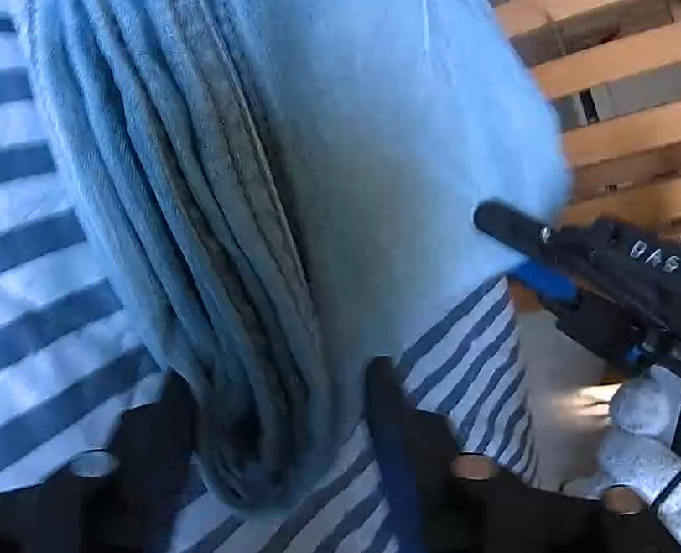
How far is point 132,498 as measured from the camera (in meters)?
0.074

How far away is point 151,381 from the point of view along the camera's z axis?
15.0 centimetres

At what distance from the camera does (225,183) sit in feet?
0.437

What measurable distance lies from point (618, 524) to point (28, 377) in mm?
142

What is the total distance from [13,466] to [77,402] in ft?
0.090

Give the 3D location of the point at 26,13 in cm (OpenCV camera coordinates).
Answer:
(-9.0, -7.5, 11.4)

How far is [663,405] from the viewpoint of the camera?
17.0 centimetres

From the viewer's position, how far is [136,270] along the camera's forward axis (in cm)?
12.9

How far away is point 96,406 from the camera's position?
135 millimetres

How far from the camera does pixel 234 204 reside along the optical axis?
0.134 m

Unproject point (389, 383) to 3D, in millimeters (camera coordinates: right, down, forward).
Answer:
(11, 24, 113)

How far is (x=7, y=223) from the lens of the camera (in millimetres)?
123

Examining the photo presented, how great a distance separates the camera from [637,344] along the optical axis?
17.5cm

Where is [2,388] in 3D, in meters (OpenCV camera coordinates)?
(-0.090, 0.033, 0.115)
